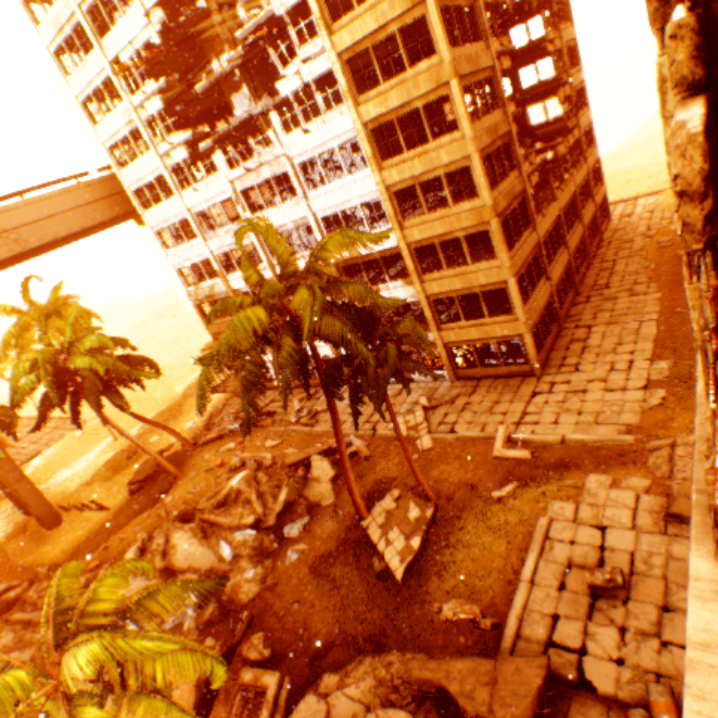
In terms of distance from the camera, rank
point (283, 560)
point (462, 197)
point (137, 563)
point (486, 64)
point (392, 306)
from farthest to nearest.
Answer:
point (462, 197), point (486, 64), point (283, 560), point (392, 306), point (137, 563)

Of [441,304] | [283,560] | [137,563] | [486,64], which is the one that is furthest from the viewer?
[441,304]

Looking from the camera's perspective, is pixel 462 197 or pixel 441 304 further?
pixel 441 304

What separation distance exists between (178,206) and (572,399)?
27.4 meters

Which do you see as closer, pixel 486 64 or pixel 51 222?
pixel 486 64

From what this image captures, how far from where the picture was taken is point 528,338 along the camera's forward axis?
24.2 m

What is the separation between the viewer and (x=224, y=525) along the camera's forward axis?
2165 centimetres

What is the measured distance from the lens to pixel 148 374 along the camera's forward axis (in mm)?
30007

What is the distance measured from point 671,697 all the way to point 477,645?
4671 millimetres

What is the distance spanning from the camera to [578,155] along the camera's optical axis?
119 feet

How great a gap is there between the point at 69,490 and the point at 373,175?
34147mm

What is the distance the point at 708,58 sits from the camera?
13.9ft

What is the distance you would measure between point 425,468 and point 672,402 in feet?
35.0

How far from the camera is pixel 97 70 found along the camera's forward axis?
1169 inches

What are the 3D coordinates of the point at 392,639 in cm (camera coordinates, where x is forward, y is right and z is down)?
(1543, 110, 917)

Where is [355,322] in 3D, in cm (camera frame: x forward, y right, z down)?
(1633, -12, -123)

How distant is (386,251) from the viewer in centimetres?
2590

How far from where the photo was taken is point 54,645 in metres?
9.62

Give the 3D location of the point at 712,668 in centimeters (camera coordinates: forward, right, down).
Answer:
(281, 213, 186)

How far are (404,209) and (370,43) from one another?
11843mm

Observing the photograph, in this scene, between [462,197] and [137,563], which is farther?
[462,197]

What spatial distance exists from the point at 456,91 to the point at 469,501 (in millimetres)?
16830

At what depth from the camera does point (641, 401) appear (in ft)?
66.7
